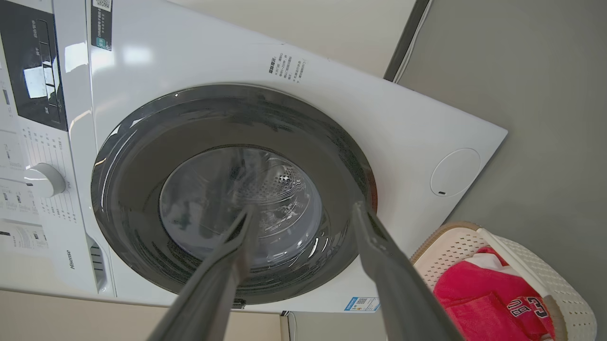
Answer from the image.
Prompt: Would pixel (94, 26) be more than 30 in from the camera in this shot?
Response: nope

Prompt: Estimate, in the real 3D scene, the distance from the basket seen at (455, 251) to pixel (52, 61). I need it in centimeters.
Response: Roughly 67.9 cm in a straight line.

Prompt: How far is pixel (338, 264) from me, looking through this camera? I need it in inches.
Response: About 19.6 in.

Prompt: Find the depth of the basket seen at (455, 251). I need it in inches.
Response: Looks like 16.2 in.

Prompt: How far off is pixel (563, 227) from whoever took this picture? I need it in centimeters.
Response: 34.1 cm.

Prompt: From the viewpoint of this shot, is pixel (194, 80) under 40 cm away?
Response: yep

